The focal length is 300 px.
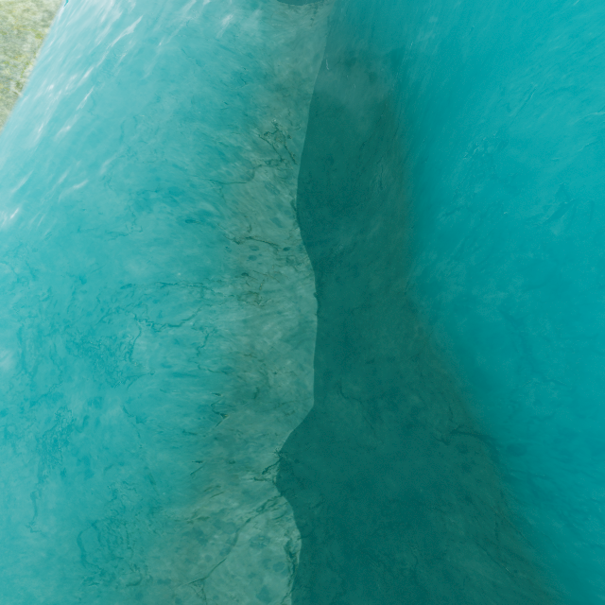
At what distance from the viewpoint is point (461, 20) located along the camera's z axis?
538 centimetres

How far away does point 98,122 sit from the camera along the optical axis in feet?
29.4

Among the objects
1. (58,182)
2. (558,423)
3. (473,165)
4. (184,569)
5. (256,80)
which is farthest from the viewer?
(256,80)

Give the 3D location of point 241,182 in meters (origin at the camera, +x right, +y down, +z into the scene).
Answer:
(-2.05, -4.01, 10.15)

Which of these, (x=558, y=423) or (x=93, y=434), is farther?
(x=93, y=434)

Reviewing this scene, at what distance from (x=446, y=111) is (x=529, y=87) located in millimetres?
1885

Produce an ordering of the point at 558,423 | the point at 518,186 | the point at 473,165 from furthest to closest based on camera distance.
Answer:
the point at 473,165 → the point at 518,186 → the point at 558,423

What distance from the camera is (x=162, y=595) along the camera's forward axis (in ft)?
24.1

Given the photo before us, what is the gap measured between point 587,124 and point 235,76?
34.6ft

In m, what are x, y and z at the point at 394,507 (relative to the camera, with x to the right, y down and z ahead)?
(2.71, 6.02, 8.90)

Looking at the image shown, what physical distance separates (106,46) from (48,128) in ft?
10.7

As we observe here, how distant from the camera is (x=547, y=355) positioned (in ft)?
12.6

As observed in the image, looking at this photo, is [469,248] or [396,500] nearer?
[469,248]

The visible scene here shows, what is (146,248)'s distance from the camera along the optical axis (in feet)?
27.0

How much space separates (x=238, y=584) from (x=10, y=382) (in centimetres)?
778

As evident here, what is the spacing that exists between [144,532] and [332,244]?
943 centimetres

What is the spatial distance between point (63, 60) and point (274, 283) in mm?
9161

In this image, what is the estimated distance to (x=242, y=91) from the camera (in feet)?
34.2

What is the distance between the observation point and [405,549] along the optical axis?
327 inches

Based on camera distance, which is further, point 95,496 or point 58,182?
point 58,182

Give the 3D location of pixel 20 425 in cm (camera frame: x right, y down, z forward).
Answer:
(-692, 303, 742)

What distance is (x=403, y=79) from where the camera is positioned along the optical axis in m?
7.68

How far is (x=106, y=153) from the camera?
884 cm
